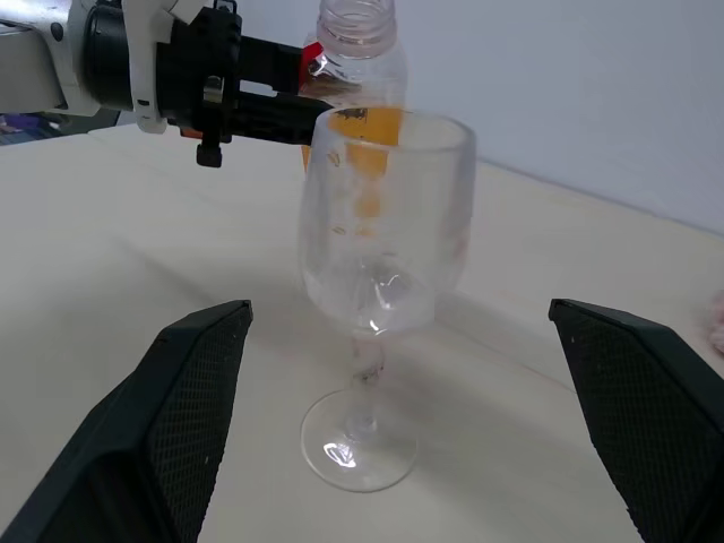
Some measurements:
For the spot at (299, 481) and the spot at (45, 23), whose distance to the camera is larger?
the spot at (299, 481)
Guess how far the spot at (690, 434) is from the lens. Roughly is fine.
about 6 cm
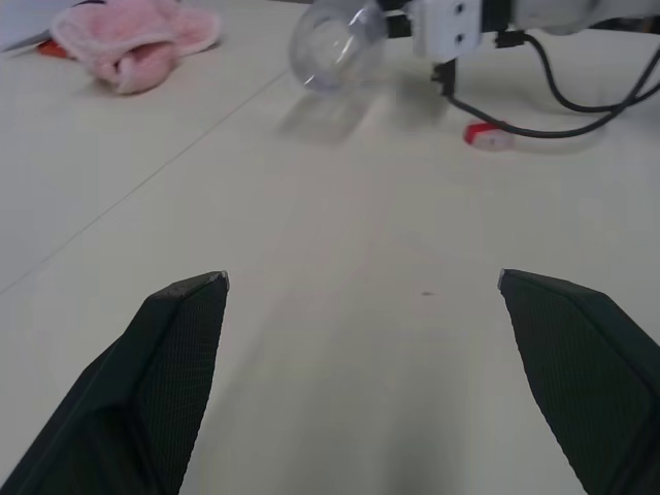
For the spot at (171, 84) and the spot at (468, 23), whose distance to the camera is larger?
the spot at (171, 84)
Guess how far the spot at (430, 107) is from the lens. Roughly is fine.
about 37 cm
